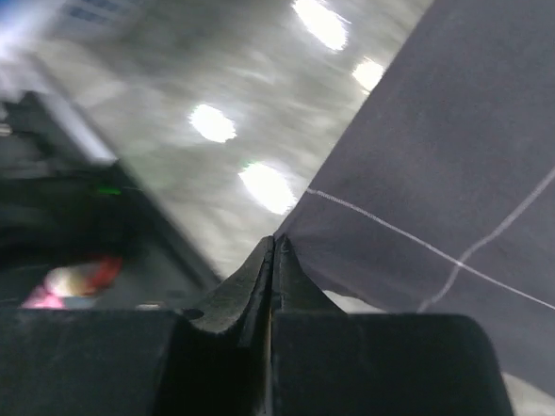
point (270, 48) depth from viewpoint: 235 mm
point (471, 282) depth value: 216 mm
point (472, 178) depth from viewpoint: 204 mm
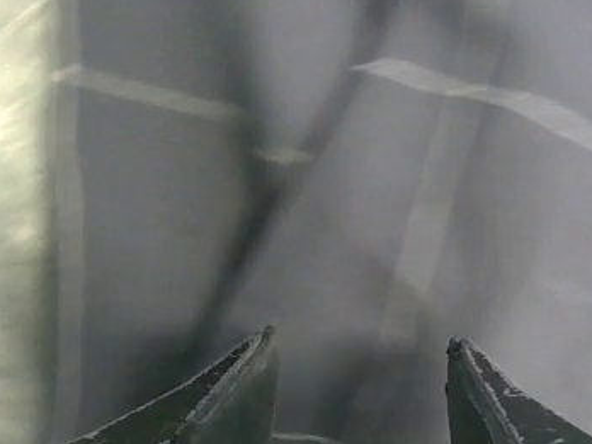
point (523, 85) depth from viewpoint: 173 mm
point (524, 327) depth value: 172 mm
point (473, 174) depth from viewpoint: 172 mm
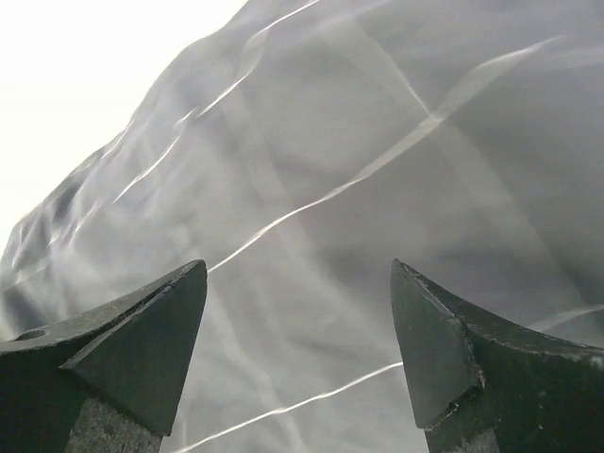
point (426, 408) depth from viewpoint: 102 mm
point (298, 136) depth value: 207 mm
point (227, 173) depth from viewpoint: 231 mm
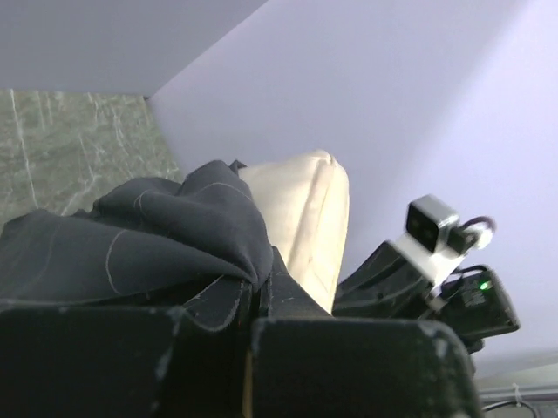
point (289, 131) depth from viewpoint: 812 mm
point (288, 67) depth value: 774 mm
point (144, 102) depth from viewpoint: 914 mm
